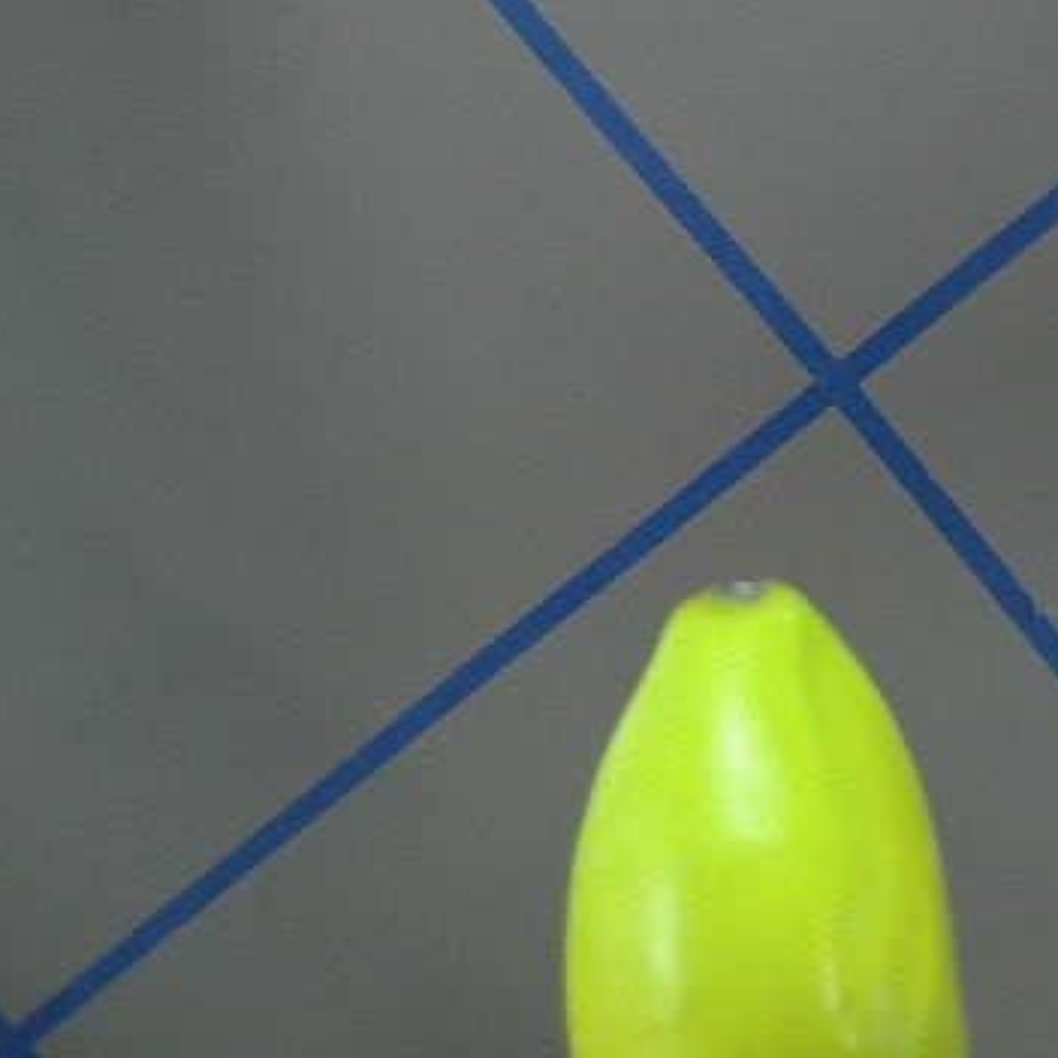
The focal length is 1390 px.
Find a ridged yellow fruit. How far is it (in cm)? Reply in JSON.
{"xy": [767, 1011], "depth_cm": 12.7}
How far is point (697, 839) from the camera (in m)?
0.14
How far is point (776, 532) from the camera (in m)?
0.47
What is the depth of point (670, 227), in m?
0.46
